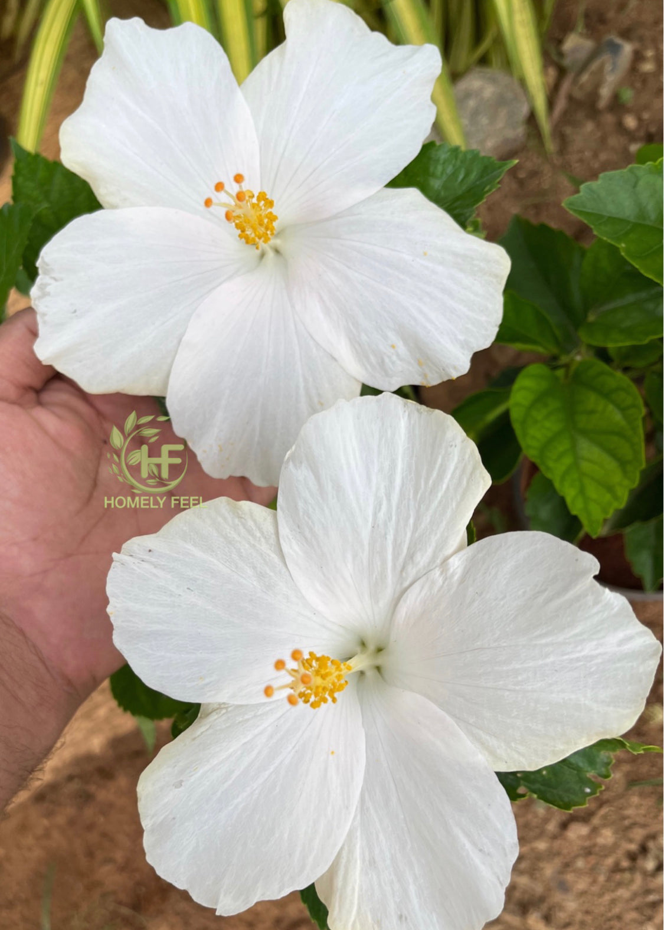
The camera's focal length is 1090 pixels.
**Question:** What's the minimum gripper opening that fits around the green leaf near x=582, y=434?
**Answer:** I'd estimate 6.0 centimeters.

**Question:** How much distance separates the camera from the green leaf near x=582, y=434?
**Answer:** 40.7 centimeters.

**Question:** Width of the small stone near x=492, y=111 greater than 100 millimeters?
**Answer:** No

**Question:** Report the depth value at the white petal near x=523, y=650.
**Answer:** I'd say 31.3 centimeters.

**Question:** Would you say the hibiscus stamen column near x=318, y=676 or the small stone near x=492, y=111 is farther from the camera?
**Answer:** The farther one is the small stone.

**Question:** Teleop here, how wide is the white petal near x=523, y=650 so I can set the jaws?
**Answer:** 6.6 centimeters wide.

